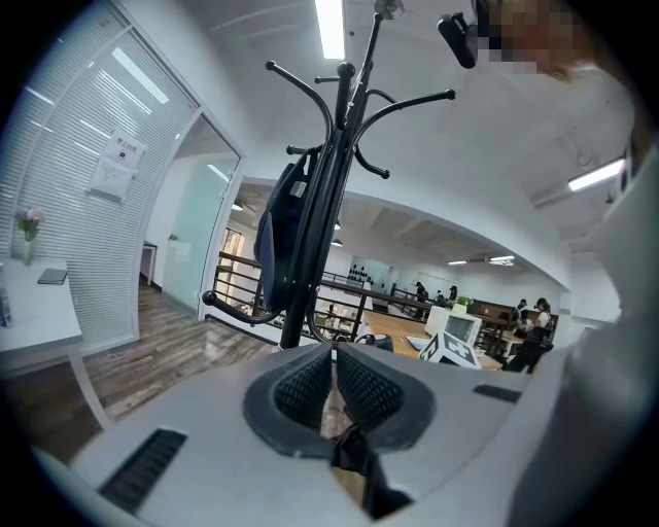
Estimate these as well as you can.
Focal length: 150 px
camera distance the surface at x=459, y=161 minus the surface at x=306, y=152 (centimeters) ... 139
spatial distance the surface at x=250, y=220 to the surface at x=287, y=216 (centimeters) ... 413
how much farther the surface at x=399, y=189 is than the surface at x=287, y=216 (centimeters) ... 149
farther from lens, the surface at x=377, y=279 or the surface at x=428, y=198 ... surface at x=377, y=279
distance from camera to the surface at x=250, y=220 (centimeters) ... 371
